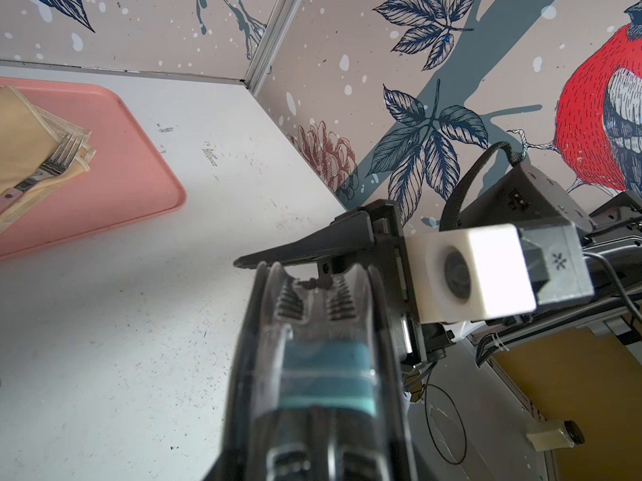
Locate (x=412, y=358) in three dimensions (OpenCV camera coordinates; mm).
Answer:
(55, 67, 166)

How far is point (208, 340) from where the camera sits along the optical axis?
378 millimetres

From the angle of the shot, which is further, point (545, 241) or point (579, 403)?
point (579, 403)

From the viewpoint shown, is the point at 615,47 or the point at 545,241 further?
the point at 615,47

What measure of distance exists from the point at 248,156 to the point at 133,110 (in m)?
0.233

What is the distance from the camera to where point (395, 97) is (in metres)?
0.674

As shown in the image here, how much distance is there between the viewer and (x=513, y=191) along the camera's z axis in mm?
179

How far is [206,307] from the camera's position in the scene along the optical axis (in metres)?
0.398

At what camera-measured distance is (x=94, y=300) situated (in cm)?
32.2

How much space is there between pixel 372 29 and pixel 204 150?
48.3 cm

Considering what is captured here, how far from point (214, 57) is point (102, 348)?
0.710 m

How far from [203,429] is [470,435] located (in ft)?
1.833

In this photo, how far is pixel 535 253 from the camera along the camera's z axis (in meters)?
0.102

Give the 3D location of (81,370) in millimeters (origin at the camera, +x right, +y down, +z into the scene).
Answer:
(-255, 129, 285)

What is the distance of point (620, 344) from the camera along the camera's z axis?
2.020ft

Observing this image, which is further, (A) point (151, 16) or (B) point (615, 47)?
(A) point (151, 16)

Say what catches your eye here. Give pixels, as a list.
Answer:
- case [321,333]

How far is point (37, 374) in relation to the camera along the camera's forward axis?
26.5 cm
